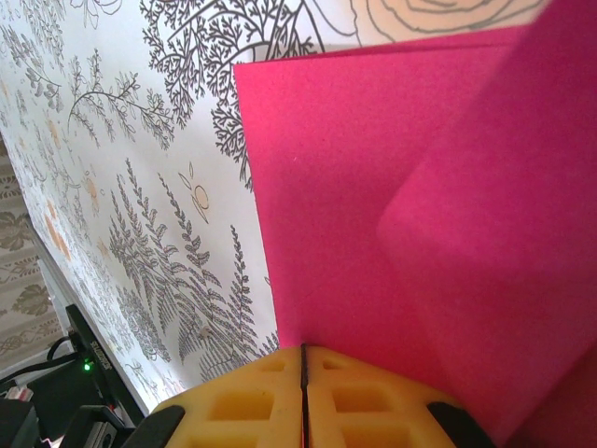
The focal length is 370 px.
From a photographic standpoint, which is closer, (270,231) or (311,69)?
(311,69)

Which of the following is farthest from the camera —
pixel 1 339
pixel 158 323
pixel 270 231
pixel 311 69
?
pixel 1 339

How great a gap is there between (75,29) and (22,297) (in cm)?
63.6

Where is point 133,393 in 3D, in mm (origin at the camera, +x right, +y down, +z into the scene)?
(-151, 153, 325)

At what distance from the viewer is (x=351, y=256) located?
0.070m

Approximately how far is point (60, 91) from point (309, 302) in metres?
0.183

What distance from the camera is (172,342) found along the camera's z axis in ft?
0.599

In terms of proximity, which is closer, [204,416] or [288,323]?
[204,416]

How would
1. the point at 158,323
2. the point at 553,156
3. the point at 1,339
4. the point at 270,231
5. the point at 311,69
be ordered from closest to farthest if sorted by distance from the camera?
the point at 553,156
the point at 311,69
the point at 270,231
the point at 158,323
the point at 1,339

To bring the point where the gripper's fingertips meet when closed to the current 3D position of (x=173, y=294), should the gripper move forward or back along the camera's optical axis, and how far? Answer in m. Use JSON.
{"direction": "forward", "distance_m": 0.064}

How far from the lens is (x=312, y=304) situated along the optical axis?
84 millimetres

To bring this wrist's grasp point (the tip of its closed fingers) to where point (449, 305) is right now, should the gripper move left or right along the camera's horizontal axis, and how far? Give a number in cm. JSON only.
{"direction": "right", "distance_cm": 2.3}

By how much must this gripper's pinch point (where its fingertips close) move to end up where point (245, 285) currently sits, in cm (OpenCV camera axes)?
(-1.7, -1.8, 1.4)

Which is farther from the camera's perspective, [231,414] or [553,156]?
[231,414]

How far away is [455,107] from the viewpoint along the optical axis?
0.158 ft

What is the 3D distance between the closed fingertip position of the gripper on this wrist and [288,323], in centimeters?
1.1

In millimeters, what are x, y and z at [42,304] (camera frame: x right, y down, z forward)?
(-459, 144, 639)

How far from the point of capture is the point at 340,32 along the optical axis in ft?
0.189

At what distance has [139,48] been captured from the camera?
0.355 ft

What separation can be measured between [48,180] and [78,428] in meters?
0.229

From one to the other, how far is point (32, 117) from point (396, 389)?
1.000 feet

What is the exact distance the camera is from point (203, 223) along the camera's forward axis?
11.4 centimetres

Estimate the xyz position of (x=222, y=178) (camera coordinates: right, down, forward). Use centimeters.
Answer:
(-2.1, -1.2, 9.7)

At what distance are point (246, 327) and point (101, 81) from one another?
0.109m

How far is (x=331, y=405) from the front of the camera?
62 mm

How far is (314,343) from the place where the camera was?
0.291ft
